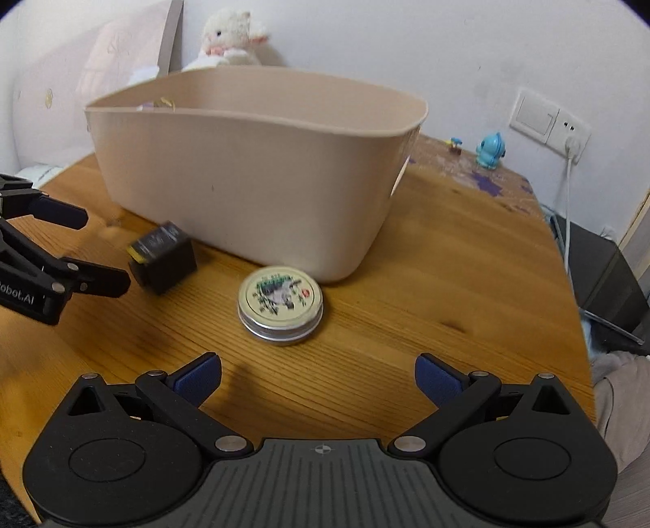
Depth reading at the spot at pixel 563,231?
Close to 438 millimetres.

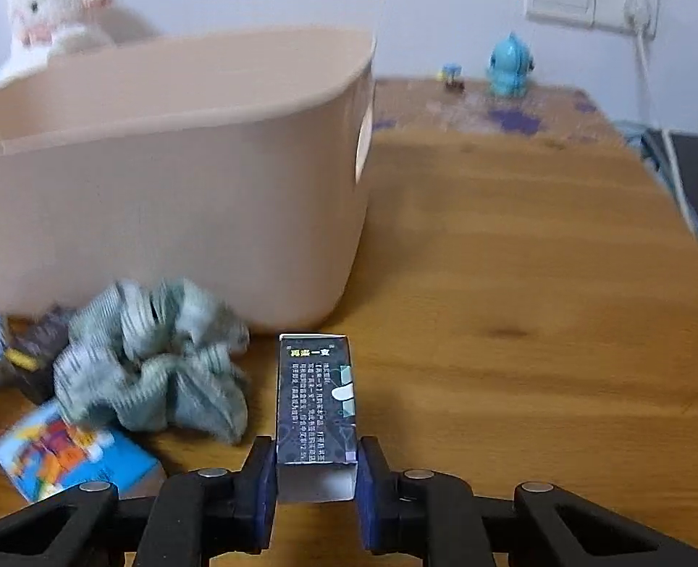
Depth reading at the spot at pixel 63,456?
Close to 185 millimetres.

